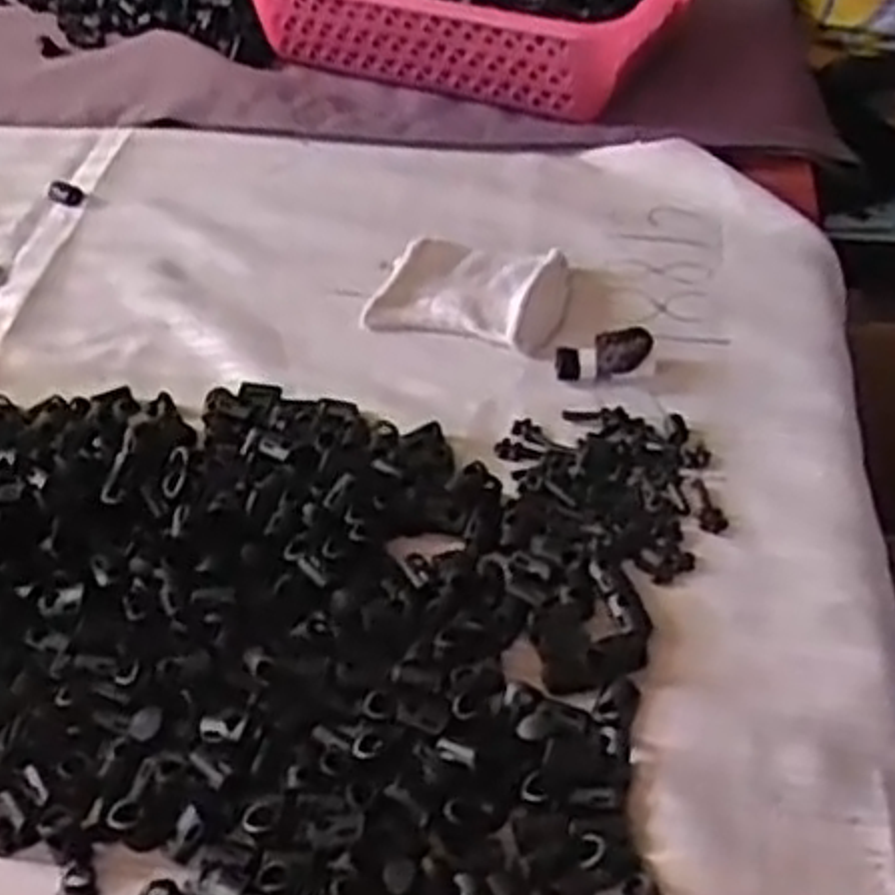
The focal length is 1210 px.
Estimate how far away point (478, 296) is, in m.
0.584
